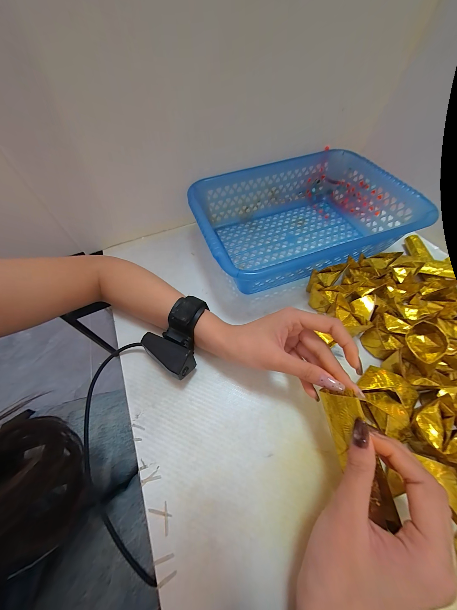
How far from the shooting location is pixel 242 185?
38.6cm

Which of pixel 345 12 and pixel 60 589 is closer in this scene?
pixel 345 12

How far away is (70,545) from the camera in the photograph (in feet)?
0.94

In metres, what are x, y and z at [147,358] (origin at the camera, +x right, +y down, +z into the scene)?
(-0.109, 0.072, 0.279)

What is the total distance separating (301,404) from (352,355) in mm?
100

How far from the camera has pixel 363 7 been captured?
228 mm

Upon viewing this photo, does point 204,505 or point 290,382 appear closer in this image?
point 204,505

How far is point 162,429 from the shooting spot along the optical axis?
0.770 feet

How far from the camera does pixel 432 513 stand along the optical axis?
0.428ft

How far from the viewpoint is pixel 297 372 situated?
0.650ft

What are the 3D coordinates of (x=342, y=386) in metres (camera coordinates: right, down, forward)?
(0.104, 0.074, 0.187)

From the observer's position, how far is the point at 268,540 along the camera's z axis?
0.612 ft

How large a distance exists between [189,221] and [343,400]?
39.2 cm

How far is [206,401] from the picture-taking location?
250 millimetres

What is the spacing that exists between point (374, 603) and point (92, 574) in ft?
1.02

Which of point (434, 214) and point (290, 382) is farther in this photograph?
point (434, 214)

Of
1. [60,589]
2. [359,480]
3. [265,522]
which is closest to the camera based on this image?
[359,480]

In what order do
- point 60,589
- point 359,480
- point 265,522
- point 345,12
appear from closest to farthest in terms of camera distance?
point 359,480 → point 265,522 → point 345,12 → point 60,589

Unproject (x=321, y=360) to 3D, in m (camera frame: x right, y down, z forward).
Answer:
(0.091, 0.054, 0.202)

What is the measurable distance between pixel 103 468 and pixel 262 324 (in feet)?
1.08

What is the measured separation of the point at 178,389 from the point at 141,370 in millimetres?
56

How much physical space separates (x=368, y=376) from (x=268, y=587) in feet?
0.70

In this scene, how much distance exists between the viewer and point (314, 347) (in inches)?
8.24
